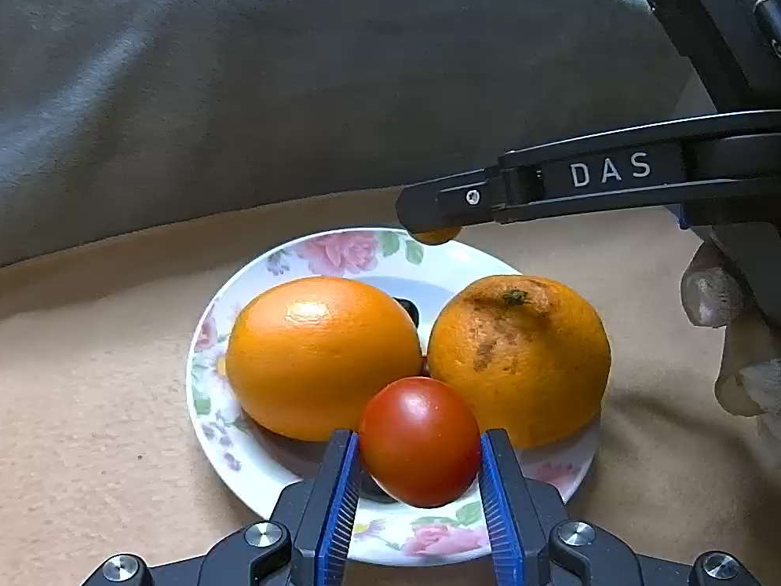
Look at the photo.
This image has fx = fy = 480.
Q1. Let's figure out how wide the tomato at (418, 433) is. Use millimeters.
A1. 28

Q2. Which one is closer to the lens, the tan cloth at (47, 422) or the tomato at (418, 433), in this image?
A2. tomato

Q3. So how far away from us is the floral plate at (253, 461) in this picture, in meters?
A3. 0.164

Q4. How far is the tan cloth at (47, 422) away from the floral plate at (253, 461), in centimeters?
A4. 11.4

